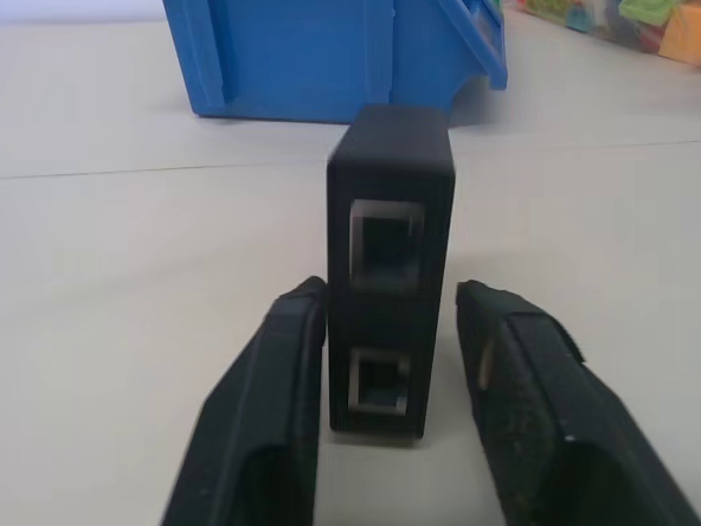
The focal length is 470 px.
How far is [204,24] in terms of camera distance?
226 millimetres

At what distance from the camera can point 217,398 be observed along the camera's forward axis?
2.64 inches

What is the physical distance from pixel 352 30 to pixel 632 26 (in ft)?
0.840

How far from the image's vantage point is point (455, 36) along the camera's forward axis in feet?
0.699

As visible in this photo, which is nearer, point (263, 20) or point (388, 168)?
point (388, 168)

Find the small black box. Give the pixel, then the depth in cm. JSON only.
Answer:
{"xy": [390, 256], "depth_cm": 8.4}

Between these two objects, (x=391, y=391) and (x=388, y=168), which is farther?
(x=391, y=391)

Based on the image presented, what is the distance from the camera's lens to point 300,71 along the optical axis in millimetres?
238

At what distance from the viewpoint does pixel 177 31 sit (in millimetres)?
235

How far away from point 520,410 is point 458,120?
22.7 cm

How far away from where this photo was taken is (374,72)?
0.226 metres

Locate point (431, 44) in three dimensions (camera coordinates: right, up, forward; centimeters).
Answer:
(3.8, 10.4, 21.7)

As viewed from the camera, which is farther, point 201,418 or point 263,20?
point 263,20

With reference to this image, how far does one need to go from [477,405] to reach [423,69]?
0.604ft

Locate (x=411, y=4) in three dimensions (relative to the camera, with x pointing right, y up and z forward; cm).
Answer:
(2.8, 11.7, 20.6)

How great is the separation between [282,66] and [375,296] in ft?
0.619

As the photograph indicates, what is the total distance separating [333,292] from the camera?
8.8cm

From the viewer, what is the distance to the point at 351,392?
0.320 ft
